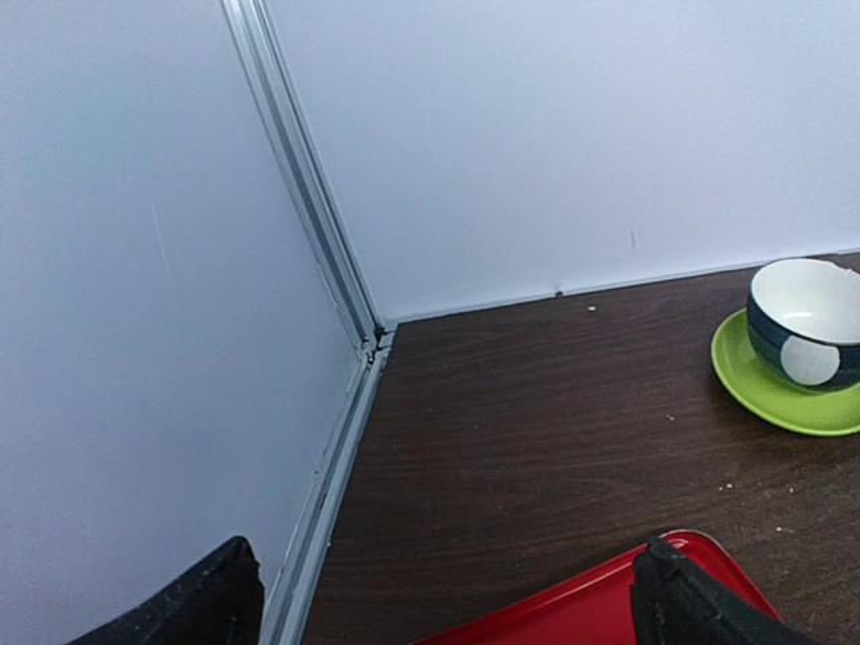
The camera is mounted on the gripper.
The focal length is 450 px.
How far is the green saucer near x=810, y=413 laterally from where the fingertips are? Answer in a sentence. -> Centering the tool tip on the green saucer calls for a sideways translation of 24.9 centimeters right.
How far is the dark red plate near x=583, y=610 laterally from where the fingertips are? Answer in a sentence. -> Centering the tool tip on the dark red plate calls for a sideways translation of 7.1 centimeters right.
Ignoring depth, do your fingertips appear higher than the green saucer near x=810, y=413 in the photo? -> No.
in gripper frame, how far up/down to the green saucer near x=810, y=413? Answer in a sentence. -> The gripper's vertical error to the green saucer near x=810, y=413, expressed in its own frame, is 5.7 centimeters down.
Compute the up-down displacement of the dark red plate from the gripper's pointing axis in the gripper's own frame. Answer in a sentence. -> In the end effector frame, the vertical misalignment between the approach axis and the dark red plate is 12.1 centimeters down.
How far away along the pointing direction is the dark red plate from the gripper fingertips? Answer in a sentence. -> The approach depth from the fingertips to the dark red plate is about 5.7 centimeters.
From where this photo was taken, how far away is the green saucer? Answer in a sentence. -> The distance from the camera to the green saucer is 23.4 centimeters.
